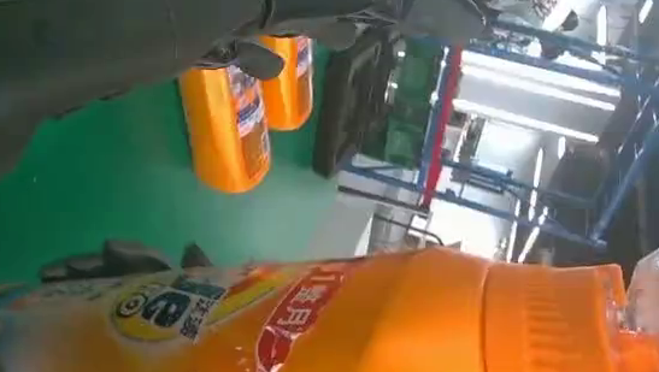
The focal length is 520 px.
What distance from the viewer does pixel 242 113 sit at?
1.586 ft

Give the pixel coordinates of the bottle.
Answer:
(317,354)

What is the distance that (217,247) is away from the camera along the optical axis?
627 millimetres

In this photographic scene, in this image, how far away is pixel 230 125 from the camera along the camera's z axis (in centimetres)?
47.7

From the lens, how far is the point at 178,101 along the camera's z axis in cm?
47.6
